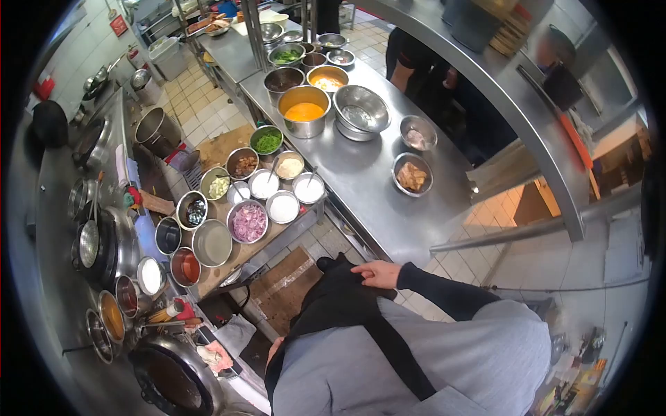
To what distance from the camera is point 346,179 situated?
79.1cm

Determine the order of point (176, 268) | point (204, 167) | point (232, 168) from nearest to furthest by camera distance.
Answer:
point (176, 268) → point (232, 168) → point (204, 167)

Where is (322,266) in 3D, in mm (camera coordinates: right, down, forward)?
(-71, 400, 1426)

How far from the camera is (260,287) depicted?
55.05 inches

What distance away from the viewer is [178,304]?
2.075 ft

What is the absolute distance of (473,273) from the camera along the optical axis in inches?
60.63

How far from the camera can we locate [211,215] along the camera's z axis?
828mm

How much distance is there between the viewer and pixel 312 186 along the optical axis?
0.825 meters

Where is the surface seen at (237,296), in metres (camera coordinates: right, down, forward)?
(-0.699, 0.650, 1.366)

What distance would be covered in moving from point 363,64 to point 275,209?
3.573 ft

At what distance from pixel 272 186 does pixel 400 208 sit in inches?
19.33

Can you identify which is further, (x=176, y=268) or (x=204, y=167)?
(x=204, y=167)

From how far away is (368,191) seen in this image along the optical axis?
0.779 meters

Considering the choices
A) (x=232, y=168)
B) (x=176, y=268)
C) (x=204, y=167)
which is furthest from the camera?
(x=204, y=167)

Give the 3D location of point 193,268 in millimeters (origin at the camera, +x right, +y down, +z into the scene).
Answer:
(-622, 271, 779)

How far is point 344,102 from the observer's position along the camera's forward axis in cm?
75.0

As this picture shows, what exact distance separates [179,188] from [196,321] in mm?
1304

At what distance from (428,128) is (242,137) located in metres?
1.517

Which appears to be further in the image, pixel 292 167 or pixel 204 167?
pixel 204 167

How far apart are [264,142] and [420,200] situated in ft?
2.270

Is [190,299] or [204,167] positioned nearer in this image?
[190,299]

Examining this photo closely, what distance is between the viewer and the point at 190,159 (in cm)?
142.7

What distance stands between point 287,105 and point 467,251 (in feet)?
6.006
